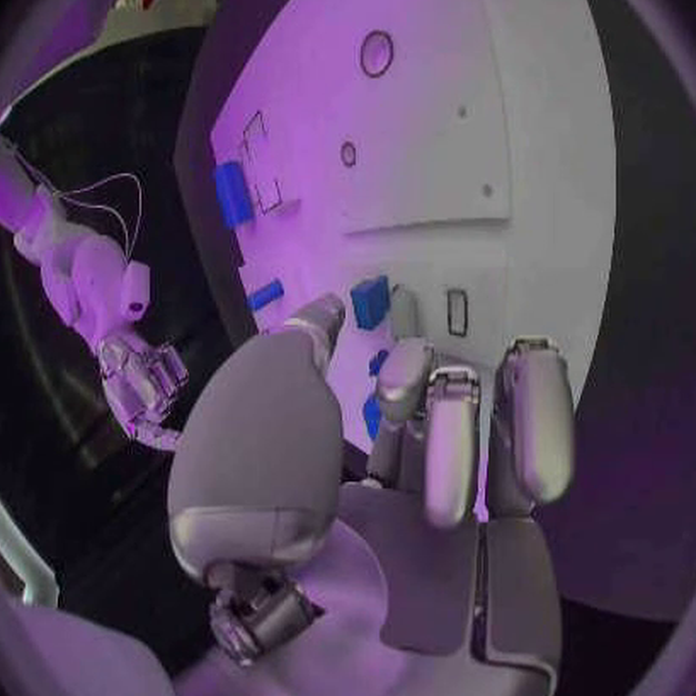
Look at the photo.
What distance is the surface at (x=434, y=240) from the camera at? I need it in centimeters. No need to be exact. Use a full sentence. Measured from the camera, the surface at (x=434, y=240) is 12 centimeters away.
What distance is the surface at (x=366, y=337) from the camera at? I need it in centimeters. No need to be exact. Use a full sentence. Measured from the camera, the surface at (x=366, y=337) is 19 centimeters away.
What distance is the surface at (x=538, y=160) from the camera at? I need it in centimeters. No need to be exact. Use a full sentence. Measured from the camera, the surface at (x=538, y=160) is 7 centimeters away.
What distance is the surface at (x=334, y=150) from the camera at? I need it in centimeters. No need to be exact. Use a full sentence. Measured from the camera, the surface at (x=334, y=150) is 13 centimeters away.
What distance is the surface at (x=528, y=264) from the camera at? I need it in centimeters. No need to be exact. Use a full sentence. Measured from the camera, the surface at (x=528, y=264) is 9 centimeters away.
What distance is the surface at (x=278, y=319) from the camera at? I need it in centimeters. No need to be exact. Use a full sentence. Measured from the camera, the surface at (x=278, y=319) is 27 centimeters away.
